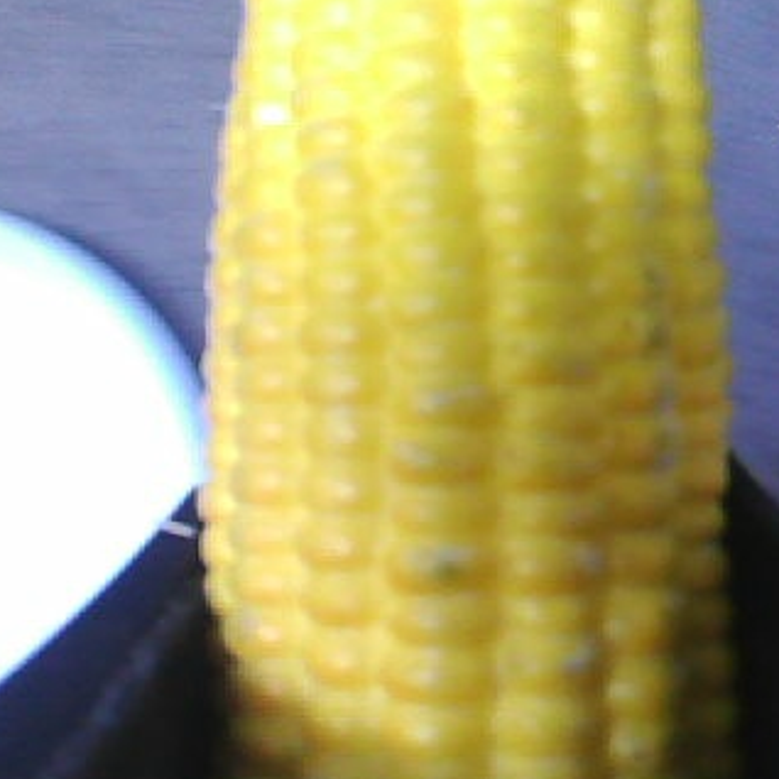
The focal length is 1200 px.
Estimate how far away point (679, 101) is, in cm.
10.1
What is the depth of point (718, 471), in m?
0.102
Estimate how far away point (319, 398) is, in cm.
9.1
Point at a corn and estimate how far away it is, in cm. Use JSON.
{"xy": [471, 366], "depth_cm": 8.8}
